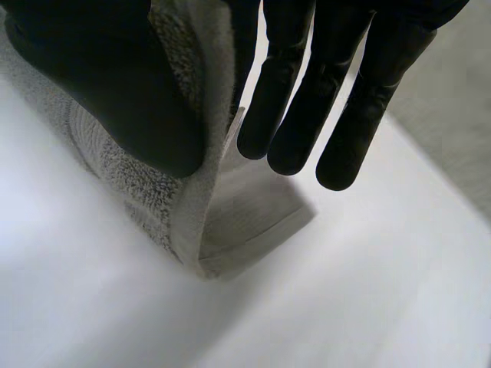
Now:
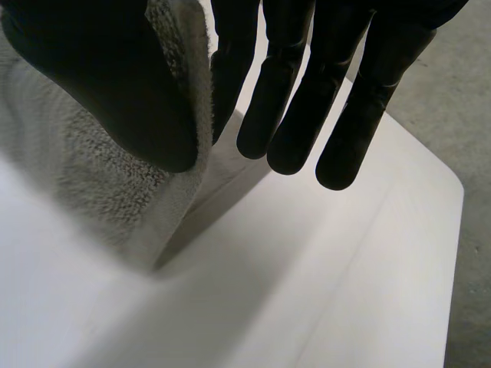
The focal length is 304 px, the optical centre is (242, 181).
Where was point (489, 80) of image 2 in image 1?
out of view
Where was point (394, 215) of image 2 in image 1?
[414, 299]
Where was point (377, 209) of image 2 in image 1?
[398, 292]
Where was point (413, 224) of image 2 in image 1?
[431, 309]
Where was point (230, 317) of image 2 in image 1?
out of view
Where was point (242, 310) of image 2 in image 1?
out of view
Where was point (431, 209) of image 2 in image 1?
[452, 294]
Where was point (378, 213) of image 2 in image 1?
[399, 296]
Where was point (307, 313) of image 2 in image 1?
out of view
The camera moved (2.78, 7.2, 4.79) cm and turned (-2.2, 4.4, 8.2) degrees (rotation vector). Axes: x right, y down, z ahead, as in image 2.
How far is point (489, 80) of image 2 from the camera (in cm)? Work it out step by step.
Match in image 1: out of view, so can't triangulate
Depth by eye ≈ 52.4 cm
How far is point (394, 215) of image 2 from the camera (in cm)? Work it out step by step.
Match in image 1: (414, 299)
Lens distortion: small
With the camera's turn undone = (414, 299) rotated by (2.2, -4.4, -8.2) degrees = (396, 259)
Parallax in y = 259 - 215 = 44 px
Pixels from centre = 259 - 181 = 78 px
Depth = (focal length · move down - pixels from centre · move ahead) / parallax = (304 · 7.2 - 78 · 4.79) / 44 = (2188.8 - 373.62) / 44 = 1815.18 / 44 = 41.3 cm
